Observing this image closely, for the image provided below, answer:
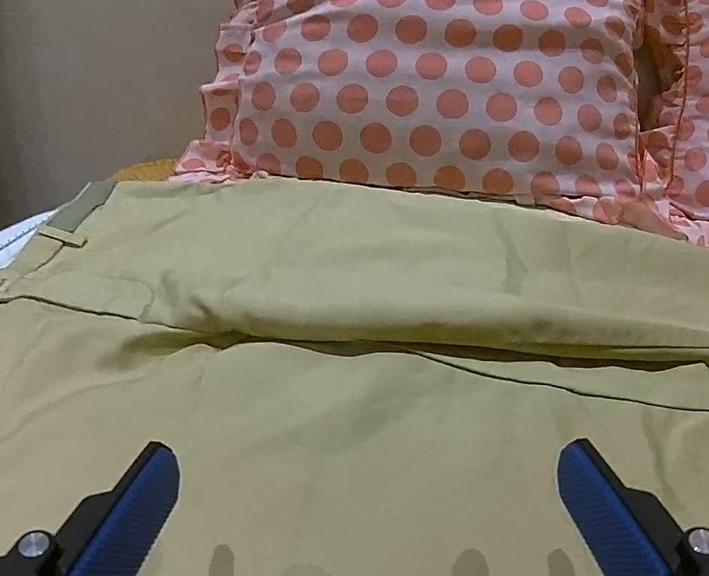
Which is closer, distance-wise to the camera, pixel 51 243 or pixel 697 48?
pixel 51 243

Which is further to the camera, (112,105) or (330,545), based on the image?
(112,105)

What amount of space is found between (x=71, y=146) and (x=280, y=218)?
0.509 metres

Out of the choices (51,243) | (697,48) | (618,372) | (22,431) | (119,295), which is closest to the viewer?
(22,431)

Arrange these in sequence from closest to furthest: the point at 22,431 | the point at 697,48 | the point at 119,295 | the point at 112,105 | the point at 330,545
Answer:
the point at 330,545 → the point at 22,431 → the point at 119,295 → the point at 697,48 → the point at 112,105

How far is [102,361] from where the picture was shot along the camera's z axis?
19.9 centimetres

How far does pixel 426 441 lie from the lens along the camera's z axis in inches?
6.68

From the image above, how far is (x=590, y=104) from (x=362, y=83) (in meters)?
0.219

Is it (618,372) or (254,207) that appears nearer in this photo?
(618,372)

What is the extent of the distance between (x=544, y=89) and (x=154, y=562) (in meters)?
0.445

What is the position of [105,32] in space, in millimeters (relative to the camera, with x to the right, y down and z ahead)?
(-360, -375, 516)

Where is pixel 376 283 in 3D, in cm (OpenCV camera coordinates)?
(1.2, -0.2, 24.5)

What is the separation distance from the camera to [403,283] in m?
0.246

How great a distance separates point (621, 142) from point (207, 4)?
515 mm

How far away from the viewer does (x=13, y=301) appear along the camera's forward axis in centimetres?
23.3

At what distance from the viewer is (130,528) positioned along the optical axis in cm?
7.8

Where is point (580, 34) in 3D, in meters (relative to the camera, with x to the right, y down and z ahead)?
(0.214, -0.250, 0.355)

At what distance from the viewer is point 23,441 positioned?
0.523 feet

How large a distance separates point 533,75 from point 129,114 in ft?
1.751

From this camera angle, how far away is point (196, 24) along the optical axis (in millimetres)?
503

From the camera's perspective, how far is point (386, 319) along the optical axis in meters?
0.211

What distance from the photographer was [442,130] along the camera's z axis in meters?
0.393

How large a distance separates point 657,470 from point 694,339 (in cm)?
9.3
